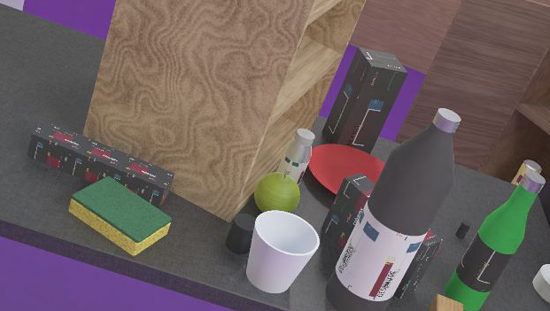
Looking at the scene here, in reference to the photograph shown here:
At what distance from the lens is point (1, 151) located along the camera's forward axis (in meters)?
1.124

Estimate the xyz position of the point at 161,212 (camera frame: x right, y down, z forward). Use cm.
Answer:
(-15.3, 7.7, 108.1)

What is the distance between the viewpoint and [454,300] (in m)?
1.132

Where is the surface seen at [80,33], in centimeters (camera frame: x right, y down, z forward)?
(-36.1, -22.7, 149.0)

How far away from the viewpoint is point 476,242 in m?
1.136

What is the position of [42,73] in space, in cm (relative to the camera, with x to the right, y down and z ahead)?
(-38.4, -13.6, 133.1)

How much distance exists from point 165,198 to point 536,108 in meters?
1.308

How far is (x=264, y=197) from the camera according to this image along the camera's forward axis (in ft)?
3.849

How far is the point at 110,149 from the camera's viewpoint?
1.143 m

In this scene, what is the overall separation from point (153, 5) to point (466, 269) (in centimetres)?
58.0

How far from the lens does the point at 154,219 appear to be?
1064mm

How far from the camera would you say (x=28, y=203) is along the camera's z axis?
3.458ft

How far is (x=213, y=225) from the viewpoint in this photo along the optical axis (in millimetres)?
1143

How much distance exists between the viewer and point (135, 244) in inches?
40.31
